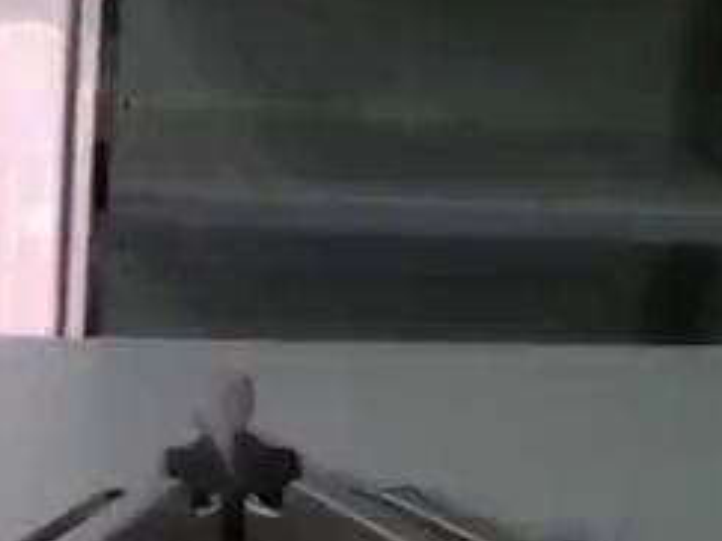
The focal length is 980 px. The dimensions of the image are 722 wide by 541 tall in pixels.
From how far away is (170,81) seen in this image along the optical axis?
1337mm

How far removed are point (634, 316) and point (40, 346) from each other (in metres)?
1.328

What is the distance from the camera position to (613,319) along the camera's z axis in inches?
65.06

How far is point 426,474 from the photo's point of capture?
40.7 centimetres

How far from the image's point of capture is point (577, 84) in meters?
1.535

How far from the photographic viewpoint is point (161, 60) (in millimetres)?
1323

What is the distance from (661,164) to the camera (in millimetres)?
1442

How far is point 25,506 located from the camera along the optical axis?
0.337 meters

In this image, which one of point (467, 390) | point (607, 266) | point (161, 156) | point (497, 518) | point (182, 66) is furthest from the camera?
point (607, 266)

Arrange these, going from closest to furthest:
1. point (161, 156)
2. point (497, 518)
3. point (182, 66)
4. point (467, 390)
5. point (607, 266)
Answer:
point (497, 518) → point (467, 390) → point (161, 156) → point (182, 66) → point (607, 266)

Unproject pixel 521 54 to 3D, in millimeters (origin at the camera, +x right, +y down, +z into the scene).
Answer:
(226, -316, 1492)

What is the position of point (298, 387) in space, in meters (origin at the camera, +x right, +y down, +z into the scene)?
(-0.031, 0.055, 0.466)

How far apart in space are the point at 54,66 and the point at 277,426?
1.192m

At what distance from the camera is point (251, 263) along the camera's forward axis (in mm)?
1441

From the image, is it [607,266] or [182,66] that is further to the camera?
[607,266]

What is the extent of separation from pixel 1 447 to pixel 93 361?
8.8cm

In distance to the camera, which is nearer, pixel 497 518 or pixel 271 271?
pixel 497 518

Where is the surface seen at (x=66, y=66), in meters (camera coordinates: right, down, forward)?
(-0.449, -0.311, 1.435)

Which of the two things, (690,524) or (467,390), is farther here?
(467,390)

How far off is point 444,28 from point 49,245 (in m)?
0.708

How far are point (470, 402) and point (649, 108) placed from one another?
1.207 meters

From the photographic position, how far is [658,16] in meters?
1.536

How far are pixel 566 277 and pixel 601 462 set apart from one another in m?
1.181
